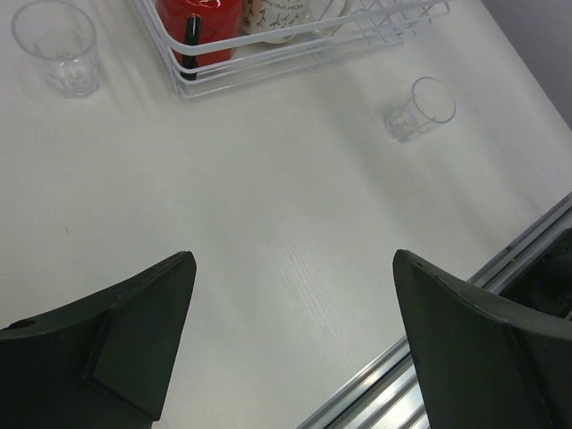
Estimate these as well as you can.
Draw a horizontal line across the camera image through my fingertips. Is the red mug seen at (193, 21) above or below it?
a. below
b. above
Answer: b.
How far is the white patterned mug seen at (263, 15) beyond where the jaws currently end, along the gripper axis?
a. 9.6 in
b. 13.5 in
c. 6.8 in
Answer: b.
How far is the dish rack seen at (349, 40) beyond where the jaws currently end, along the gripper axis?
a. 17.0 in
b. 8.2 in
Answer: a.
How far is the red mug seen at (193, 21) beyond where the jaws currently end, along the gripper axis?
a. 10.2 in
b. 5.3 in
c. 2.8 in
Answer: a.
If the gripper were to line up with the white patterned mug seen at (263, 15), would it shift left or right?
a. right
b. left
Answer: b.
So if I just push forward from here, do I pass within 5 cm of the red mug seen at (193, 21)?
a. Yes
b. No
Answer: b.
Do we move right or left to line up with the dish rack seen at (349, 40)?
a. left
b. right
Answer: b.
